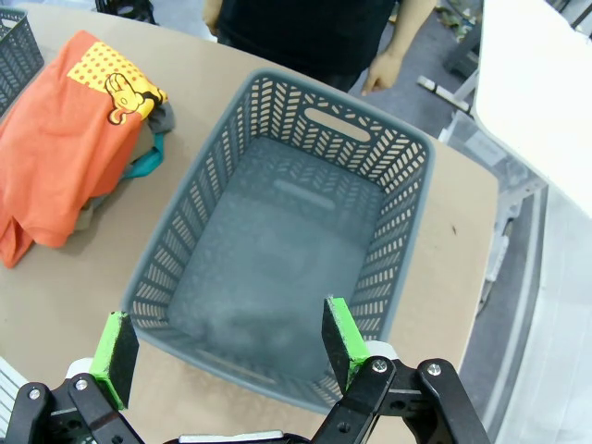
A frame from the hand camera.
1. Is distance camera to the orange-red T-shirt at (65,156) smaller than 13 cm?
no
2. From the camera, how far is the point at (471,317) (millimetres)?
Roughly 412 mm from the viewpoint.
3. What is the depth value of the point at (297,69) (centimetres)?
It's 63.3 cm away.
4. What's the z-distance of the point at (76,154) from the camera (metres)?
I'd estimate 0.302 m.
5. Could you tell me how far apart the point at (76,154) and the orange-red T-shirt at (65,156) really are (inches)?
Somewhere around 0.6 in.
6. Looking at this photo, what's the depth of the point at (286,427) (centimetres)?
Looks like 34.6 cm.
